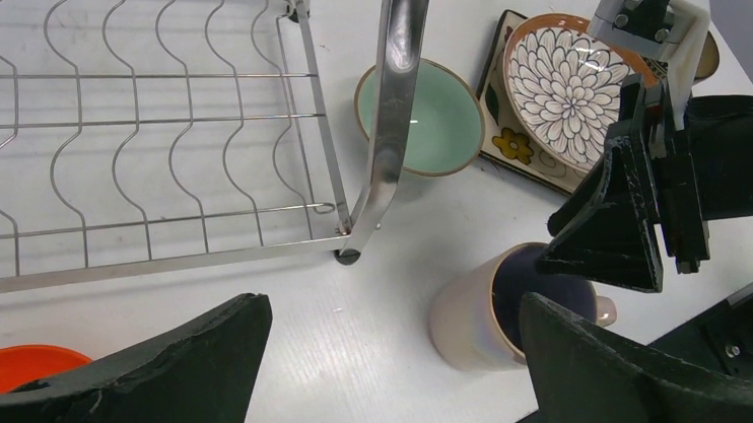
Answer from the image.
To reach the dish rack at pixel (x=148, y=164) in this image, which way should the orange bowl at pixel (x=11, y=365) go vertically?
=> Up.
Do your fingertips sit left of the dish rack at pixel (x=148, y=164)?
=> No.
Judging by the photo, is the dish rack at pixel (x=148, y=164) more to the left or more to the right than the orange bowl at pixel (x=11, y=365)?
=> Right.
Determine whether a 43 cm forward translation of the gripper moves the fingertips beyond the point level with the dish rack at pixel (x=148, y=164).
=> Yes.
